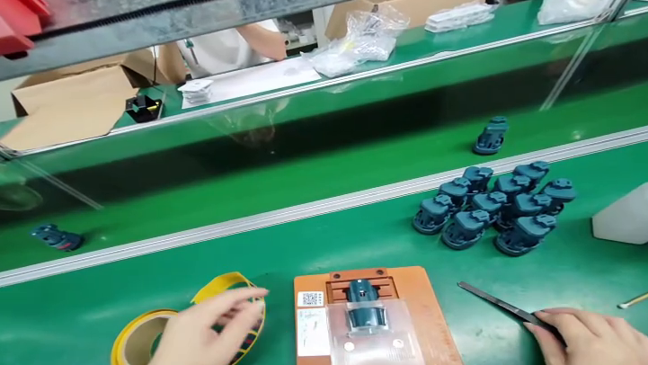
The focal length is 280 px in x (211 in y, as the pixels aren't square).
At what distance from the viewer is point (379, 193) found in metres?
0.494

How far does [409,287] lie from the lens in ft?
1.160

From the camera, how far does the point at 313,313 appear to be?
0.345 metres

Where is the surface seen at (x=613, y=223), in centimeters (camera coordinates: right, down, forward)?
(38.2, 7.4, 39.2)

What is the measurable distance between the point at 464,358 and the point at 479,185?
310 millimetres

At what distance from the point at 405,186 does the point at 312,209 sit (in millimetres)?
170

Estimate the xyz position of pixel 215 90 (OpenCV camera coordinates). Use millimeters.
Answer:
(-365, -398, 1007)

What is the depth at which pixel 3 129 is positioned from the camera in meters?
1.130

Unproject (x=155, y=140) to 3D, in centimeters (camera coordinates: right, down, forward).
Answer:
(-58.1, -18.9, 99.0)

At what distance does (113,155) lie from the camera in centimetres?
98.5

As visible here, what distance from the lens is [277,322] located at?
346 mm

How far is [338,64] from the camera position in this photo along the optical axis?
0.991m

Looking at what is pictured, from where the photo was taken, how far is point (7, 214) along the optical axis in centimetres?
113.6

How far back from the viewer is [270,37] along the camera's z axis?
1078mm
